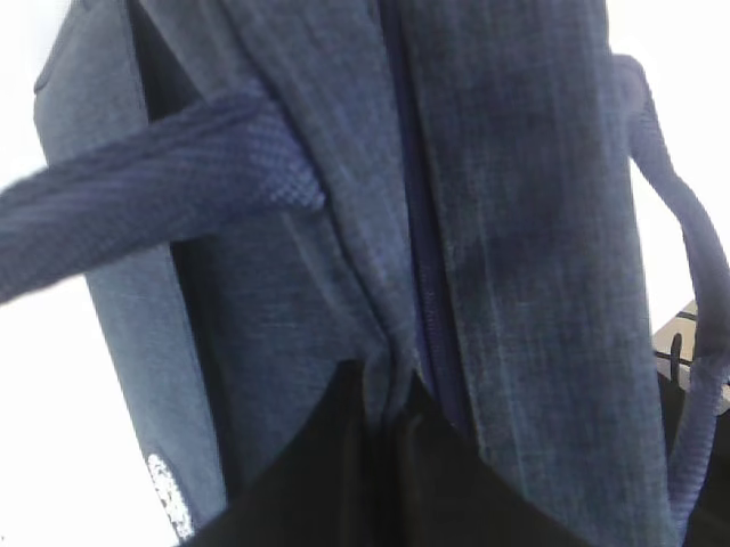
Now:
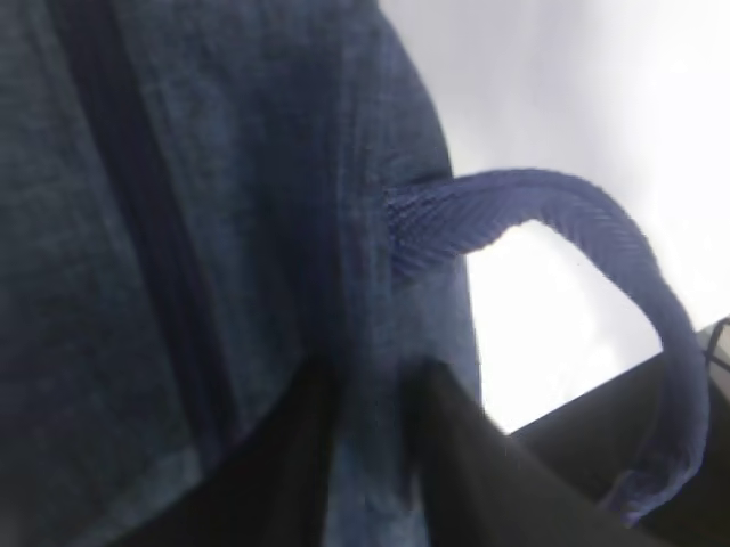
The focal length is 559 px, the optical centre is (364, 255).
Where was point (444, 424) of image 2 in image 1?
on the gripper
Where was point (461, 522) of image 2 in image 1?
on the gripper
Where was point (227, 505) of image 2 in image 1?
on the gripper
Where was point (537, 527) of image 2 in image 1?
on the gripper
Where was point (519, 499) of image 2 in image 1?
on the gripper
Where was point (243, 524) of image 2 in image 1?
on the gripper
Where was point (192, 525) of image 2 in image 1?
on the gripper
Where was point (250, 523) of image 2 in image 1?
on the gripper
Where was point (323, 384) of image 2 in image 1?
on the gripper
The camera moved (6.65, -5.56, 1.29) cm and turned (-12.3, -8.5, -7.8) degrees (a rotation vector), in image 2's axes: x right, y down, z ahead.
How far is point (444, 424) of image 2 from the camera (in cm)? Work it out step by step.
In image 1: it moves with the camera, so can't triangulate
Depth ≈ 9.2 cm
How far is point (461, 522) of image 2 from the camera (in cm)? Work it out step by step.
In image 1: it moves with the camera, so can't triangulate
Depth ≈ 7.7 cm
